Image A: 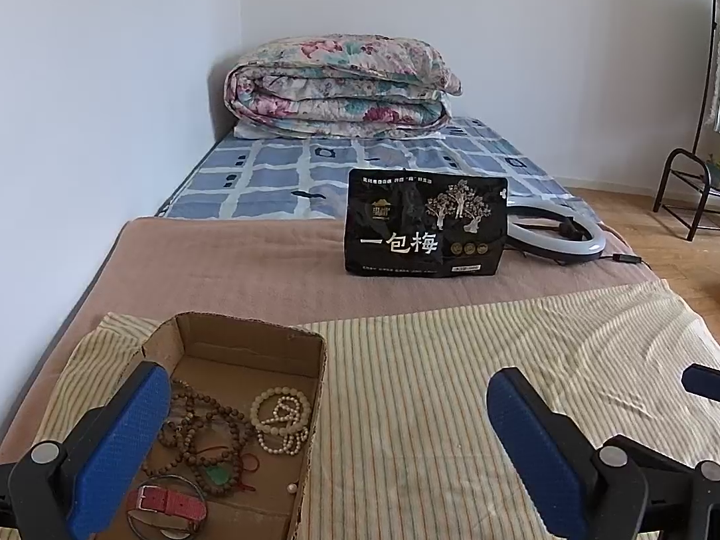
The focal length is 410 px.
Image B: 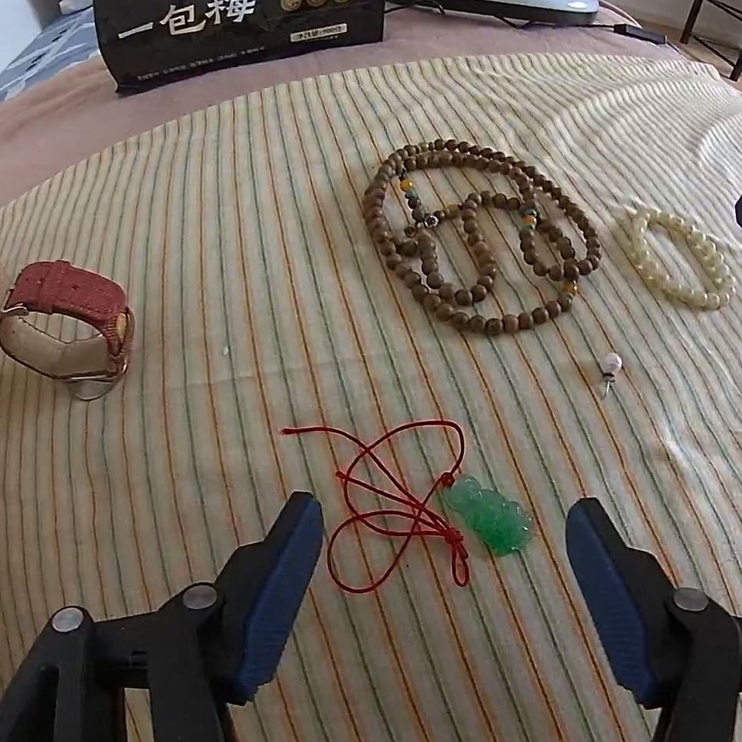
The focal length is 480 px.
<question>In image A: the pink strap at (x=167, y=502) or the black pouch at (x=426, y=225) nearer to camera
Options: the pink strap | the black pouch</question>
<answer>the pink strap</answer>
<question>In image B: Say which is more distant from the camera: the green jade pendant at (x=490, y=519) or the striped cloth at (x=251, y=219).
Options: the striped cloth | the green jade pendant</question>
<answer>the striped cloth</answer>
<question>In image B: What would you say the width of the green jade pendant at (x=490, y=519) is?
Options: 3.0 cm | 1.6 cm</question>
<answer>1.6 cm</answer>
